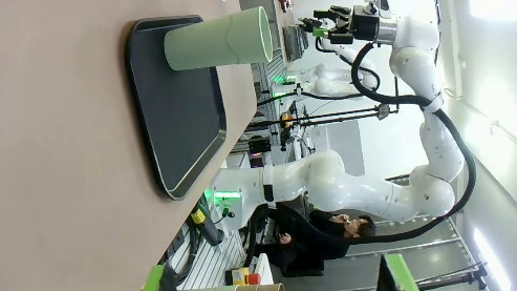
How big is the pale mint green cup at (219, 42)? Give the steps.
Actual size ~ 16.9 cm
Edge pixels: (164, 52), (270, 33)
Size in the image = sqrt((270 - 164)**2 + (52 - 33)**2) = 108 px
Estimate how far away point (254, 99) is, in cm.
115.5
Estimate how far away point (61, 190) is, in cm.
31.0
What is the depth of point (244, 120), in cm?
102.7
